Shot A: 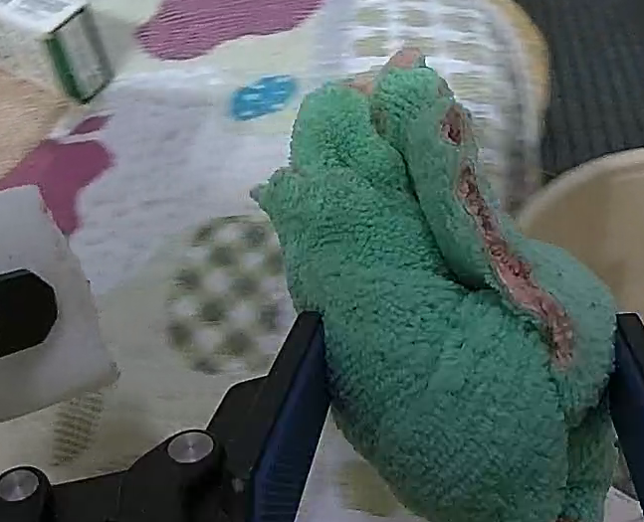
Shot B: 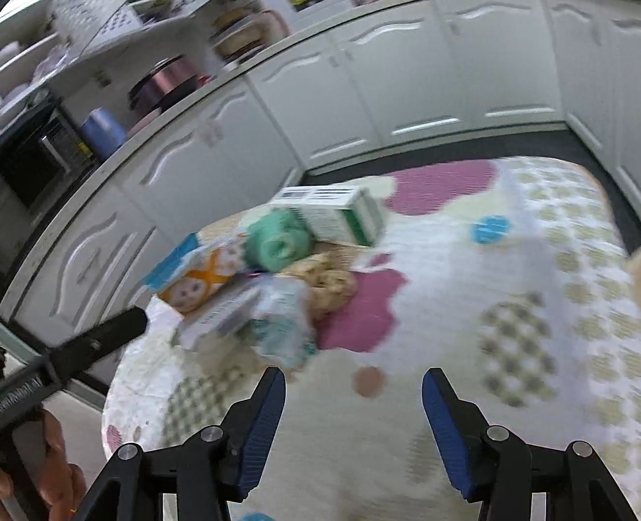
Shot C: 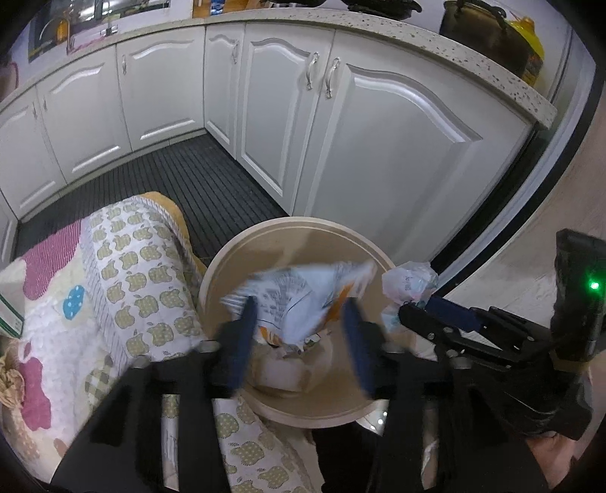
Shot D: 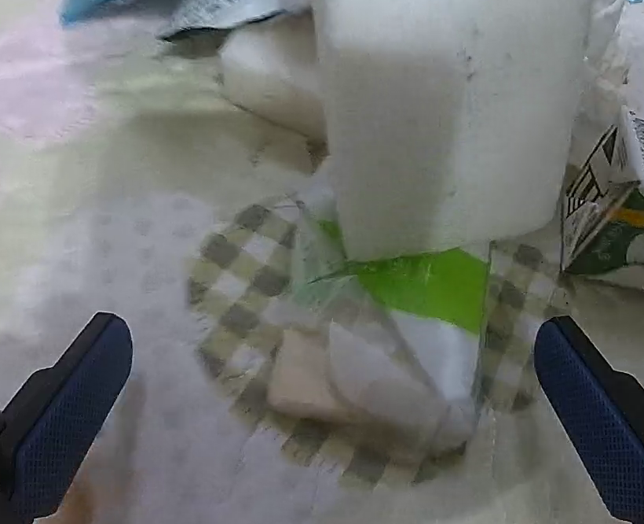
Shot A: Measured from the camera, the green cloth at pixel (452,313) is 10 cm away.
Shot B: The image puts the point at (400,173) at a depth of 32 cm.
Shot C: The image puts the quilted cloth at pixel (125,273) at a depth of 16 cm.
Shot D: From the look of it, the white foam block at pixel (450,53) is 8 cm from the camera.
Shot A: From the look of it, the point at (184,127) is 29 cm from the camera.
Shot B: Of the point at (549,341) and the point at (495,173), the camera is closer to the point at (549,341).
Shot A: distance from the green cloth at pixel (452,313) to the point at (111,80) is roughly 28 cm
